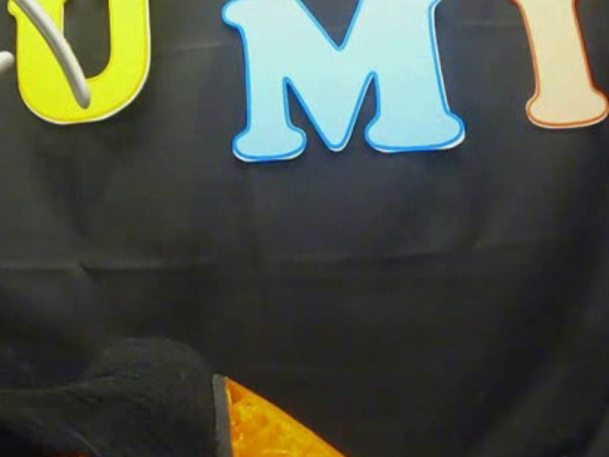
Check: the point located at (79, 423) nearer than 7 centimetres to camera? True or false? -> False.
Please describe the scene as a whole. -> Large, colourful cut-out letters in yellow, light blue and peach run along the top of the view against a dark, creased backdrop. At the lower left there is a rounded black shape, and beside it a pointed orange piece with a glossy, mottled surface. Much of the middle of the view is empty dark backdrop.
Please report the distance between the lens and the point at (572, 157). -> Approx. 66.5 centimetres.
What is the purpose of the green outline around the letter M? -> The outline of the M is blue, not green.
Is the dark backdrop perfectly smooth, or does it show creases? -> The dark backdrop shows some creases.
